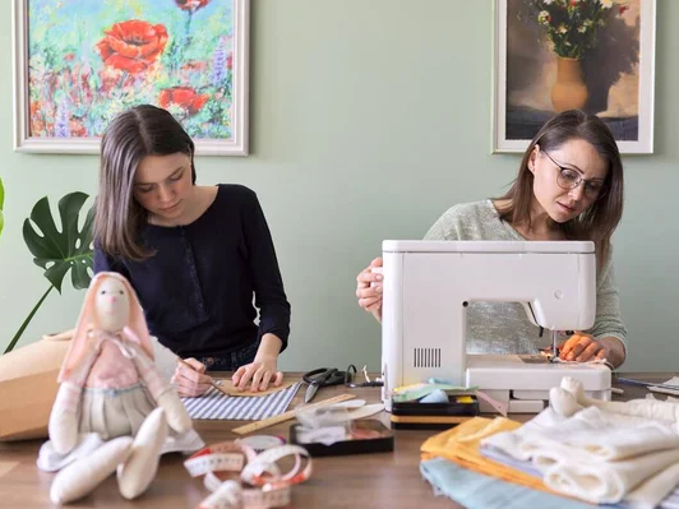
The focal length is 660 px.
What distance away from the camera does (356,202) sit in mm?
2115

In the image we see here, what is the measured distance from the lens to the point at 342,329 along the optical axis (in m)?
2.14

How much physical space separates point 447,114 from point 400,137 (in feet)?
0.54

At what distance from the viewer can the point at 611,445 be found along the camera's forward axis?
0.73 metres

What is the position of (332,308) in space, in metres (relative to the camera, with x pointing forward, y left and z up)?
(2.14, 0.02, -0.17)

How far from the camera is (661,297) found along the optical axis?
2111 mm

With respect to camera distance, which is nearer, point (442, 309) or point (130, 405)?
point (130, 405)

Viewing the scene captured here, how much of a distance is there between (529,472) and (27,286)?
6.20 ft

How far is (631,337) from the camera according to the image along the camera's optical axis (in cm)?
212

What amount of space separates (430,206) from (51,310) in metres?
1.27

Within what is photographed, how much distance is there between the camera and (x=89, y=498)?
0.77 metres

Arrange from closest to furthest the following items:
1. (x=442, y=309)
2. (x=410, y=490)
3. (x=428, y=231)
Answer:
(x=410, y=490)
(x=442, y=309)
(x=428, y=231)

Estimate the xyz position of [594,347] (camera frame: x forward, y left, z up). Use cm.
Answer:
(134, -52, -19)

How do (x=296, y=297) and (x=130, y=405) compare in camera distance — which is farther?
(x=296, y=297)

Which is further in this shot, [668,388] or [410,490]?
[668,388]

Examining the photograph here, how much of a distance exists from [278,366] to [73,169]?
3.02ft

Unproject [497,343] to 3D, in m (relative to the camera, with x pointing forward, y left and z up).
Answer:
(1.68, -0.40, -0.23)

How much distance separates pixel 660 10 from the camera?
2063 millimetres

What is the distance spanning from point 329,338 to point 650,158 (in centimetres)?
117

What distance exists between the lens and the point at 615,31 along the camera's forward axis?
2.06 metres

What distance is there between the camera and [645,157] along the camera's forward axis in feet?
6.83

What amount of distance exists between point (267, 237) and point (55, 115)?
89cm

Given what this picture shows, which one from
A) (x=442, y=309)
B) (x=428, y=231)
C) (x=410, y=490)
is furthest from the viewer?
(x=428, y=231)
